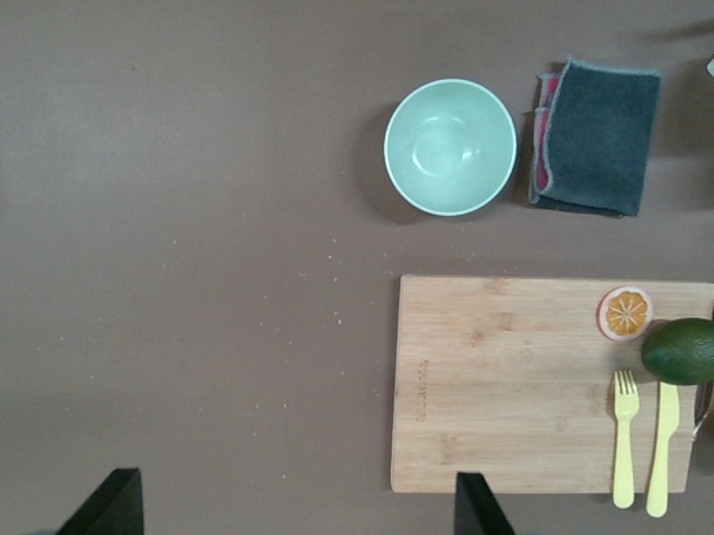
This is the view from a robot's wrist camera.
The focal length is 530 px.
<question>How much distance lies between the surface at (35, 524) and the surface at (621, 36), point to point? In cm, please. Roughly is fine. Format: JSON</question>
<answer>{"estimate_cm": 80}</answer>
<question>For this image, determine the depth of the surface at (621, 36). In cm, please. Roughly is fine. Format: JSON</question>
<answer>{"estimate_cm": 54}</answer>
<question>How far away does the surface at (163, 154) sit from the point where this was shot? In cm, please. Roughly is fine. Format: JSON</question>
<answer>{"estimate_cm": 52}</answer>
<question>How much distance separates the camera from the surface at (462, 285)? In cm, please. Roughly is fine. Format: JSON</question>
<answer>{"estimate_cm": 55}</answer>
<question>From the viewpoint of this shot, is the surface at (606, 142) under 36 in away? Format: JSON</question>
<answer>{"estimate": true}</answer>
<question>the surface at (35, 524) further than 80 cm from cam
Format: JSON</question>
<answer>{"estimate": false}</answer>
